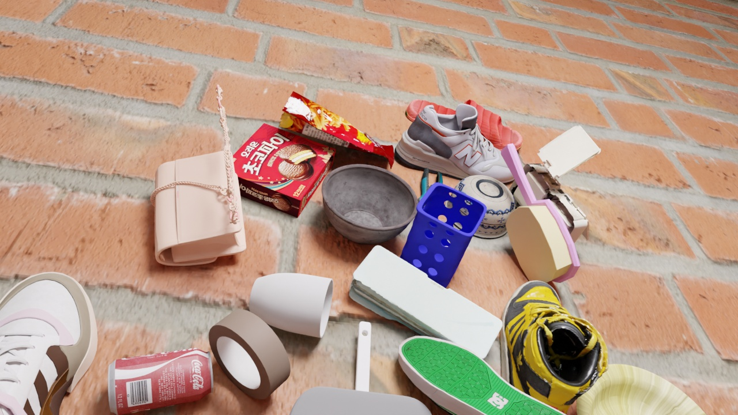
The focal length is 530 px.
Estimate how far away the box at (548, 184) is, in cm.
84.2
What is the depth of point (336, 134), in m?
0.886
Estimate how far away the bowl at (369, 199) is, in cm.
79.5
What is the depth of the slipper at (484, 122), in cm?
108.7
